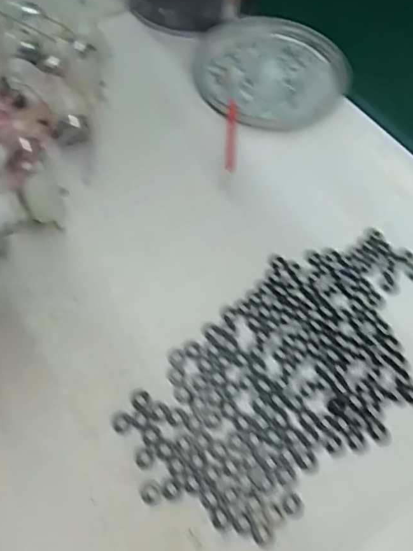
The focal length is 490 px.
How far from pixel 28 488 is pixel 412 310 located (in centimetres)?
24.4

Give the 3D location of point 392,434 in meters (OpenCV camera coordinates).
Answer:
(0.102, 0.086, 0.286)

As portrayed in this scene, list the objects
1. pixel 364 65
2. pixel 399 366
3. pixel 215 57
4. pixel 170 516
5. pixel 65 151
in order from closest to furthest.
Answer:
pixel 170 516 → pixel 399 366 → pixel 65 151 → pixel 215 57 → pixel 364 65

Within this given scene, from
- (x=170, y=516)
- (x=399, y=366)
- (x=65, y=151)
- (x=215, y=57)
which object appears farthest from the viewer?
(x=215, y=57)

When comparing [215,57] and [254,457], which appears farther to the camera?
[215,57]

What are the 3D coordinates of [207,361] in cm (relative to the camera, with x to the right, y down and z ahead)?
(0.0, 4.9, 29.7)

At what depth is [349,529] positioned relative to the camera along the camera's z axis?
0.26 m

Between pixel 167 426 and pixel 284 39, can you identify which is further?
pixel 284 39

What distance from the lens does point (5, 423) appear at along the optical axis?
27.7cm

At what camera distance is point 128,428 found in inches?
10.92

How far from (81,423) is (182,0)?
0.35m

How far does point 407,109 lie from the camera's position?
0.80 metres

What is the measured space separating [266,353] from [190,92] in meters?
0.23

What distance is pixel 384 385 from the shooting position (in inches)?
11.77

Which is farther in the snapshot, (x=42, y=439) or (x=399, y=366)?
(x=399, y=366)

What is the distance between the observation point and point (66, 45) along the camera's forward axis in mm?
377

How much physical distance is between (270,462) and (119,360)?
0.10 metres

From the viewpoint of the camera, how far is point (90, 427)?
27.7cm

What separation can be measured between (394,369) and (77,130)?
26.8 centimetres

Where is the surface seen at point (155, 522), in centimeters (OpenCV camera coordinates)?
(-2.5, 12.0, 25.8)

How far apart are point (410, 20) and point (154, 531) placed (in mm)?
752

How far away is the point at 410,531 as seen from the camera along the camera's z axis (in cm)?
26.5

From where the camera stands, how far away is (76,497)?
263 mm
